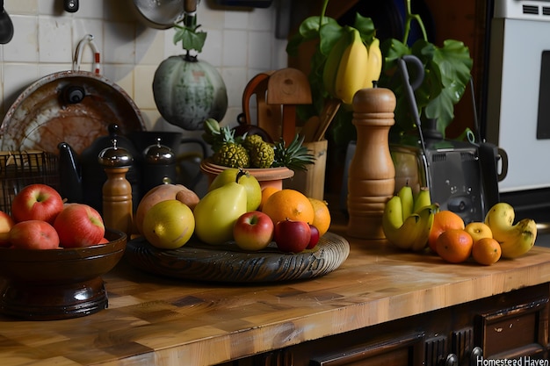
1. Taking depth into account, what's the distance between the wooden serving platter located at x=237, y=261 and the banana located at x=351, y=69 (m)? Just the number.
0.68
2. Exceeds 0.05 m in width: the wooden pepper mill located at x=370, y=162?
Yes
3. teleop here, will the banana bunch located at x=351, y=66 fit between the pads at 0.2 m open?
Yes
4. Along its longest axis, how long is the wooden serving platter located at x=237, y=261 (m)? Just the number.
0.36
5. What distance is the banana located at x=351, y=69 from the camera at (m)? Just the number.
2.67
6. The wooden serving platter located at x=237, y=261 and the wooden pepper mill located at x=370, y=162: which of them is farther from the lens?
wooden pepper mill
